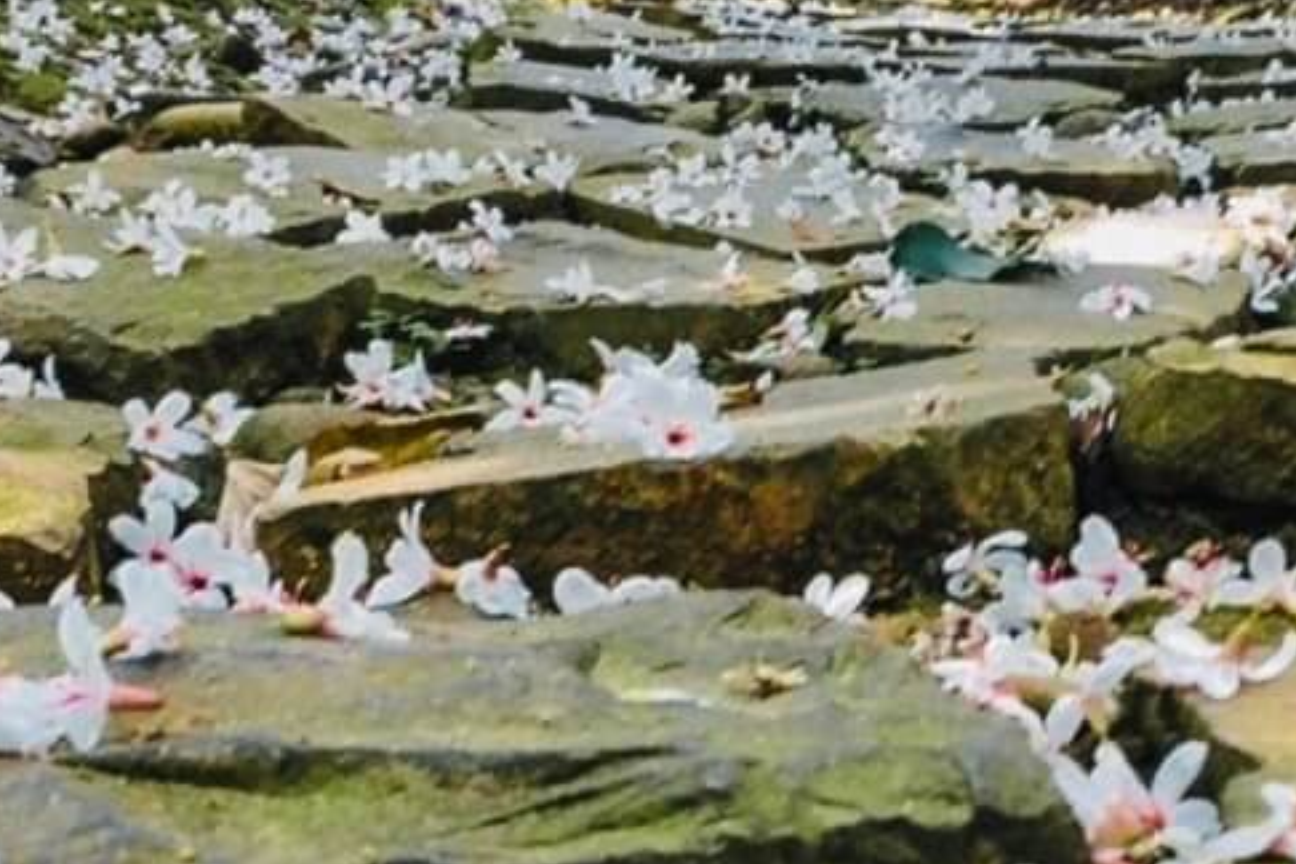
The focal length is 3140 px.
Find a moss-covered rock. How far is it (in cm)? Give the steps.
Pixel: (750, 494)
Opposite edges: (262, 534), (1070, 454)
Apparent span = sqrt((1070 - 262)**2 + (534 - 454)**2) = 812 px
Physical span ~ 34.6 cm
Depth = focal length * physical span / apparent span = 3140 * 34.6 / 812 = 133.8 cm
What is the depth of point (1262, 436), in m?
1.393
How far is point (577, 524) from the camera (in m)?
1.338
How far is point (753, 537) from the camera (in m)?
1.340
